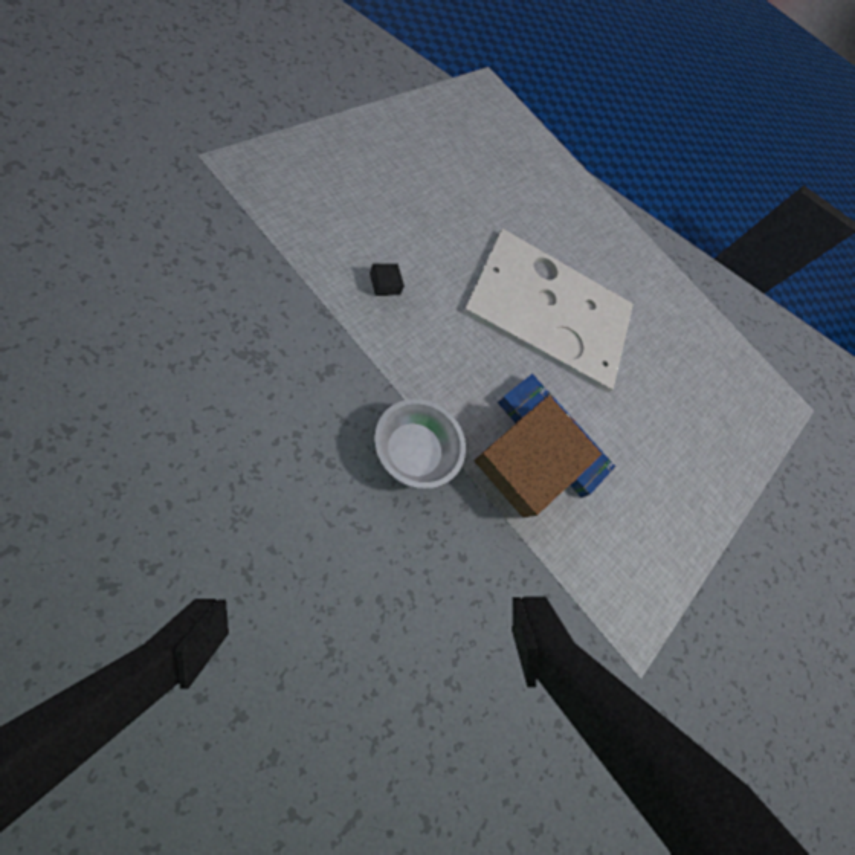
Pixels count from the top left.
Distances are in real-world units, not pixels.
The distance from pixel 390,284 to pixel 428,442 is 0.160m.
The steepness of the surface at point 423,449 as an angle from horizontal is 0°.
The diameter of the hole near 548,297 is 0.022m.
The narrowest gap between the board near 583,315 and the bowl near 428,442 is 0.129m.
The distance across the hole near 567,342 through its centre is 0.041m.
